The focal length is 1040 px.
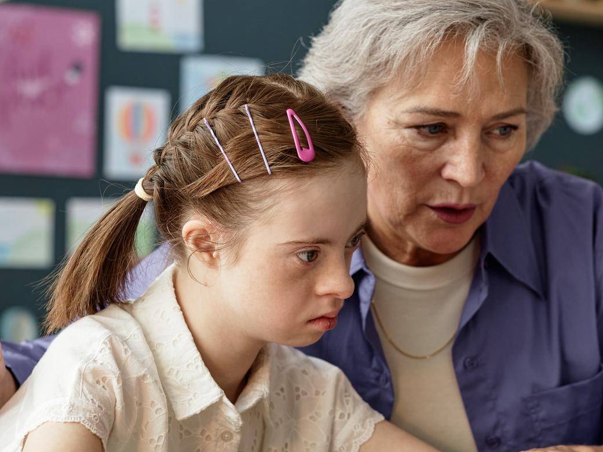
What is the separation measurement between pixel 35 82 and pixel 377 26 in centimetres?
237

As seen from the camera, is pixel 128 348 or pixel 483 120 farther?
pixel 483 120

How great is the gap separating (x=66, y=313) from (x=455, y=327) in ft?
1.90

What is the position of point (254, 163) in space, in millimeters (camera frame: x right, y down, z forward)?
(-48, -65, 1103)

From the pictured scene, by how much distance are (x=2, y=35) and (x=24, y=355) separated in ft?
8.07

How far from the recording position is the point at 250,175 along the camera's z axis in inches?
43.3

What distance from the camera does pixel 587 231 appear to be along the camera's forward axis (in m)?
1.51

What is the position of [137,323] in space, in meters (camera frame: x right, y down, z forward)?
(-0.17, 0.10, 1.12)

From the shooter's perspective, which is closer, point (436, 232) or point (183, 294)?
point (183, 294)

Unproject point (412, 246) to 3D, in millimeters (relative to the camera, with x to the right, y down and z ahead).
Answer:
(159, 29, 1489)

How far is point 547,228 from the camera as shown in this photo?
153cm

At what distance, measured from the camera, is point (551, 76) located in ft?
4.92

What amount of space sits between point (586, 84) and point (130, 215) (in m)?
3.56

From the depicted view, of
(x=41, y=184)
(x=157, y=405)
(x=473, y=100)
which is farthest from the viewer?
(x=41, y=184)

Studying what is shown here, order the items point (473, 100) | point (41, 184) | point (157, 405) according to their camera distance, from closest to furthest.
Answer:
point (157, 405) < point (473, 100) < point (41, 184)

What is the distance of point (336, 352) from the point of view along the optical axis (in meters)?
1.43

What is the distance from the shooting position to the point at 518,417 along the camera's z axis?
4.67 feet

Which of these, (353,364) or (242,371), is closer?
(242,371)

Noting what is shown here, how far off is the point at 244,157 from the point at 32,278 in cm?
257

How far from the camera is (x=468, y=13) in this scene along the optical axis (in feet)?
4.43

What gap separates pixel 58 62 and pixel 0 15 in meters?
0.23

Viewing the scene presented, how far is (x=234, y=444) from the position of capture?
3.72ft

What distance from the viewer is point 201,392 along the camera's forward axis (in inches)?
43.2
